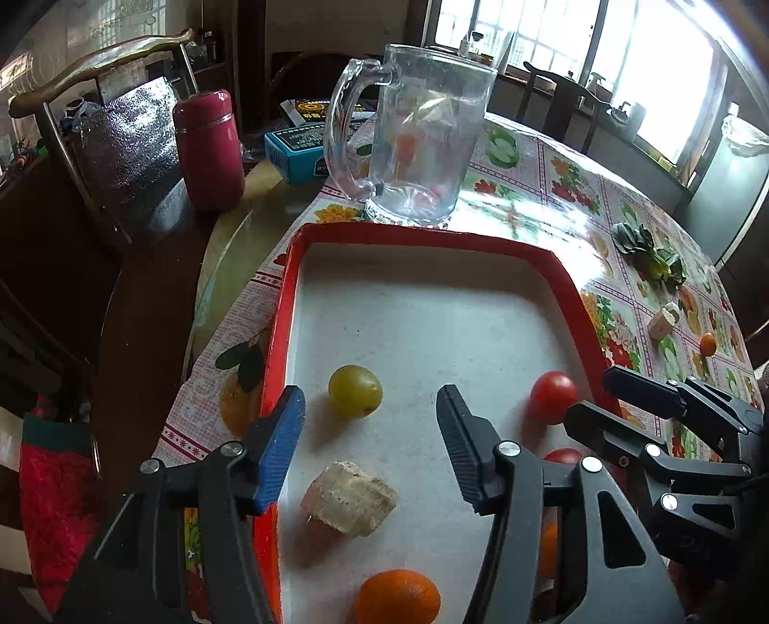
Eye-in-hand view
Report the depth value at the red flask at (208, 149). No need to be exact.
That's 24 centimeters.
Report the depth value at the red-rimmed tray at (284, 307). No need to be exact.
That's 16 centimeters.
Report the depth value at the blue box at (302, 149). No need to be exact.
That's 26 centimeters.
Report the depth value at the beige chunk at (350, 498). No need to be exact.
That's 10 centimeters.
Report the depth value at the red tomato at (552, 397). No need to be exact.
That's 14 centimeters.
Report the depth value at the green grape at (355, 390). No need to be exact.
That's 14 centimeters.
